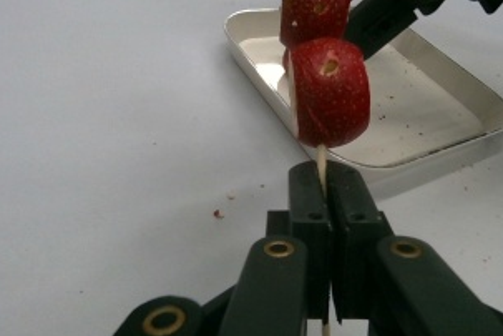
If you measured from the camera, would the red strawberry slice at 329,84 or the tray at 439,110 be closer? The red strawberry slice is closer.
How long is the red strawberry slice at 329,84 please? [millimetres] Looks like 27 mm.
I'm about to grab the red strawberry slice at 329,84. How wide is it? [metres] I'd say 0.019 m.
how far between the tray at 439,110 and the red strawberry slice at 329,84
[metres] ~0.177 m
